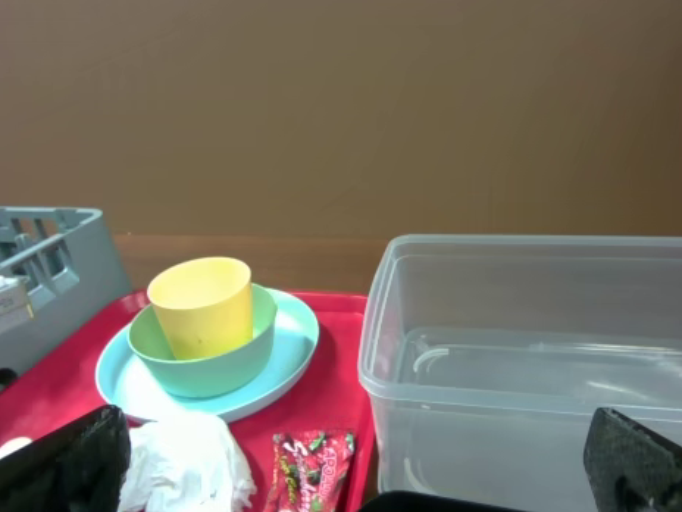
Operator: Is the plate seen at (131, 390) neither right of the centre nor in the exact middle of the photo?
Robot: Yes
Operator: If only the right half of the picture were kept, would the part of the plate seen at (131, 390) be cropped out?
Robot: Yes
